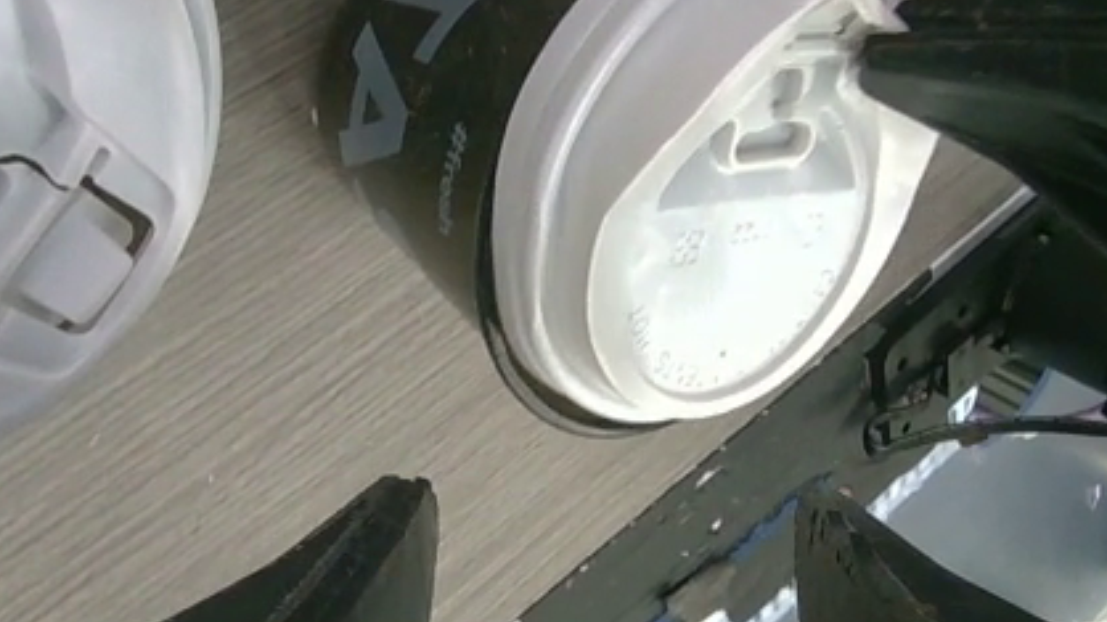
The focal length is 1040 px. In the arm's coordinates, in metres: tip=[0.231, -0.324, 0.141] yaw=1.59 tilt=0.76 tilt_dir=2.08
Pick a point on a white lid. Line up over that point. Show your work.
White lid: pixel (705, 191)
Where the gripper would land: (250, 226)
Error right in the image ≈ 0.033 m
Error up in the image ≈ 0.033 m
Image right, in the arm's axes = (cos(yaw), sin(yaw)) = (cos(1.59), sin(1.59)) = (-0.019, 1.000)
Image up, in the arm's axes = (-sin(yaw), cos(yaw)) = (-1.000, -0.019)
Move = error right × image right + error up × image up = 0.033 × (-0.019, 1.000) + 0.033 × (-1.000, -0.019) = (-0.034, 0.032) m
Goal = tip + move = (0.231, -0.324) + (-0.034, 0.032) = (0.197, -0.292) m
Distance to move = √((-0.034)² + 0.032²) = 0.047 m
Lined up before the move (within 0.02 m)? 0.047 ≥ 0.02, so no
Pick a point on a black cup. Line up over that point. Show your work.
Black cup: pixel (435, 41)
Where the gripper would land: (250, 226)
Error right in the image ≈ 0.020 m
Error up in the image ≈ 0.049 m
Image right, in the arm's axes = (cos(yaw), sin(yaw)) = (cos(1.59), sin(1.59)) = (-0.019, 1.000)
Image up, in the arm's axes = (-sin(yaw), cos(yaw)) = (-1.000, -0.019)
Move = error right × image right + error up × image up = 0.020 × (-0.019, 1.000) + 0.049 × (-1.000, -0.019) = (-0.049, 0.019) m
Goal = tip + move = (0.231, -0.324) + (-0.049, 0.019) = (0.182, -0.305) m
Distance to move = √((-0.049)² + 0.019²) = 0.053 m
Lined up before the move (within 0.02 m)? 0.053 ≥ 0.02, so no
